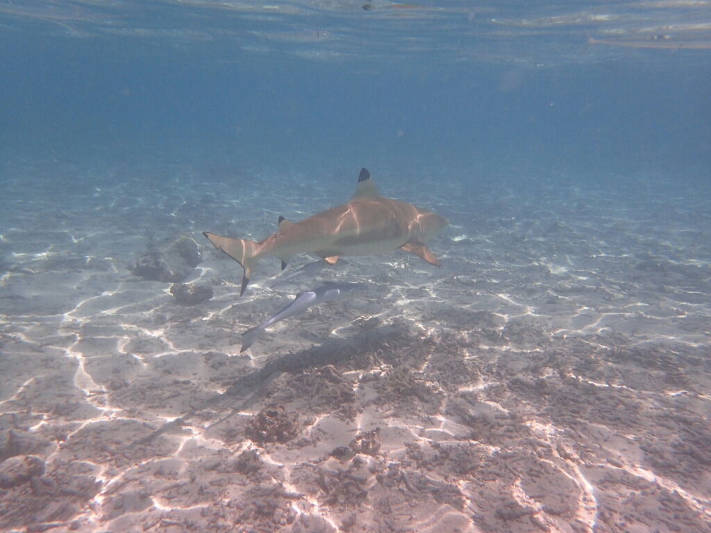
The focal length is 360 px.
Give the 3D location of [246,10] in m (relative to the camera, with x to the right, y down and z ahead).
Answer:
(-7.31, -17.15, 24.02)

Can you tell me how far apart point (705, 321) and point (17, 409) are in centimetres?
1242

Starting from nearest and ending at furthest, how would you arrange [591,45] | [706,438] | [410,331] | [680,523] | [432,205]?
1. [680,523]
2. [706,438]
3. [410,331]
4. [432,205]
5. [591,45]

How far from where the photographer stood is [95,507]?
10.2 ft

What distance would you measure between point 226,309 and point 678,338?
30.2ft

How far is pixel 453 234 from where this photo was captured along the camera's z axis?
595 inches

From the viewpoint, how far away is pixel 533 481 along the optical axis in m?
3.30

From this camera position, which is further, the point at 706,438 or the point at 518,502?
the point at 706,438

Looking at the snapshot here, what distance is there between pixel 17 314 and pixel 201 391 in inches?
219

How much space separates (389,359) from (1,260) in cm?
1205

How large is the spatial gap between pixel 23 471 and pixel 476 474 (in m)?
4.28

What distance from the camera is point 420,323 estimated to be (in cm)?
736

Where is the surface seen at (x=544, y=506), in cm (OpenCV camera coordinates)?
(160, 203, 304)

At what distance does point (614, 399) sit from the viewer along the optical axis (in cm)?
472

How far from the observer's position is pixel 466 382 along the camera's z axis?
205 inches

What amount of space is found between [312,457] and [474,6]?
84.4 ft

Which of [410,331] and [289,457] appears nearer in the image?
[289,457]

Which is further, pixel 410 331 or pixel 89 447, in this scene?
pixel 410 331

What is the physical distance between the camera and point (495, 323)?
746cm

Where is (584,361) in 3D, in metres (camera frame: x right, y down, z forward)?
(3.68, 1.54, 5.78)

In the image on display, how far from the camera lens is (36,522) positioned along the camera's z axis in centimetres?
295

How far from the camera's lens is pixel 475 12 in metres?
22.3

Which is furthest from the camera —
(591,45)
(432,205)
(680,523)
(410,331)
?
(591,45)
